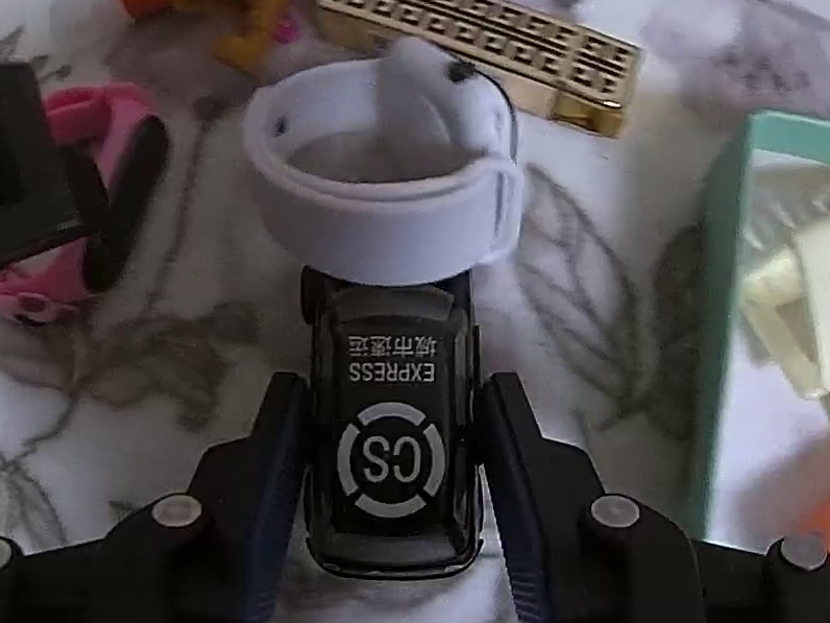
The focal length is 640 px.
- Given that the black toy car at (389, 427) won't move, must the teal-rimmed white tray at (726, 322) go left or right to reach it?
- left
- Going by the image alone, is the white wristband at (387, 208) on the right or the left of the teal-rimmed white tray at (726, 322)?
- left
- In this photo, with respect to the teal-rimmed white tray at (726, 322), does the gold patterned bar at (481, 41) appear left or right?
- left
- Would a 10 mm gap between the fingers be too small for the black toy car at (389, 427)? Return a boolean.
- true
